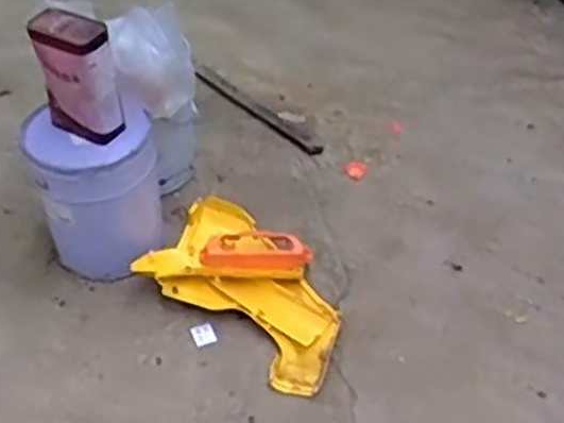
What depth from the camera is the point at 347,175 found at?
2206 mm

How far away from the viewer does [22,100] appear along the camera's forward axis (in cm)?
245.5

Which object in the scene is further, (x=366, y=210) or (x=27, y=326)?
(x=366, y=210)

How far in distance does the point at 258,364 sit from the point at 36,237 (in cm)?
67.0

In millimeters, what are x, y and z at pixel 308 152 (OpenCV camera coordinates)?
(71, -164, 2273)

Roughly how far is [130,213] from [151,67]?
0.345 metres

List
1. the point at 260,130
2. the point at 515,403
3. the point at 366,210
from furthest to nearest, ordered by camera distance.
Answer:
the point at 260,130, the point at 366,210, the point at 515,403

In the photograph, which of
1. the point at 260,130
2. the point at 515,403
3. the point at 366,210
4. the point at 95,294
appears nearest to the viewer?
the point at 515,403

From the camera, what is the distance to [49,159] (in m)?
1.750

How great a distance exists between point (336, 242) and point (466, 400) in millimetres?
499

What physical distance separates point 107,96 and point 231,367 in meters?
0.630

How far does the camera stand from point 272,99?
8.071 ft

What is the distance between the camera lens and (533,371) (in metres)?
1.735

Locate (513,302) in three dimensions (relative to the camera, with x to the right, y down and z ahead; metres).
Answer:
(0.516, 0.203, 1.872)

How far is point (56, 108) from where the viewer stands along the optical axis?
176.1 cm

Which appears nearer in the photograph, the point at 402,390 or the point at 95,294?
the point at 402,390

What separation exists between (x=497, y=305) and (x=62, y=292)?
99.3 centimetres

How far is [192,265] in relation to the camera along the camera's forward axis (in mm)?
1893

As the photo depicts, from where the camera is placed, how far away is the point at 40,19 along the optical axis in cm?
166.1

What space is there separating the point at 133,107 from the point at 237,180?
487mm

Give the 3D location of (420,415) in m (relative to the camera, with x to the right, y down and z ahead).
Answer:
(0.273, 0.404, 1.656)

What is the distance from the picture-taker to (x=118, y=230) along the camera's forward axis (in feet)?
6.215

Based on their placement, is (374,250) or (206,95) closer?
(374,250)
